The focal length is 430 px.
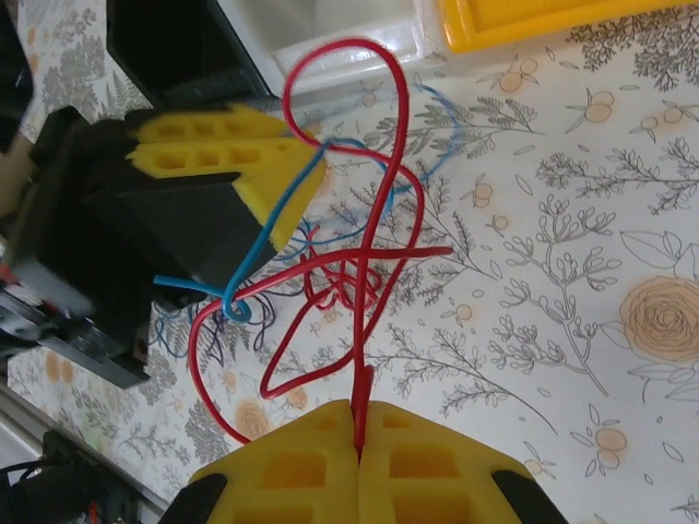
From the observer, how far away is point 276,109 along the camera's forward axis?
1.055ft

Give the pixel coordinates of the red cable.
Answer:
[357,386]

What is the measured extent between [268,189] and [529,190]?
0.488 ft

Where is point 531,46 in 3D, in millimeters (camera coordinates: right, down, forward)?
(95, -114, 224)

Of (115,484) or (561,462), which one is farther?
(115,484)

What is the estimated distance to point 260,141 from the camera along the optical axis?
0.496 feet

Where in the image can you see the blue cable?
(263, 241)

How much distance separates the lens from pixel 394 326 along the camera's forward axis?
0.271 meters

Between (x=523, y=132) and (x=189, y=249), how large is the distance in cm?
18.0

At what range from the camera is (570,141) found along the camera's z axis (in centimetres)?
21.5

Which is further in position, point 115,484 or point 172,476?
point 115,484

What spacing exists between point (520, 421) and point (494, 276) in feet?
0.262

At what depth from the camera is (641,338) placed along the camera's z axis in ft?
0.655

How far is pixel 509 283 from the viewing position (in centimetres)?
23.2

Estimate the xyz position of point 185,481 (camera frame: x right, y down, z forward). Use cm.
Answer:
(-15.6, 20.5, 39.2)

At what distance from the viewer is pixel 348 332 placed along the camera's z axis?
0.290m

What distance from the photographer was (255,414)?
13.41 inches

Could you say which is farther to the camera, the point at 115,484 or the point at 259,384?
the point at 115,484

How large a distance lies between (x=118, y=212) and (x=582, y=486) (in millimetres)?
244
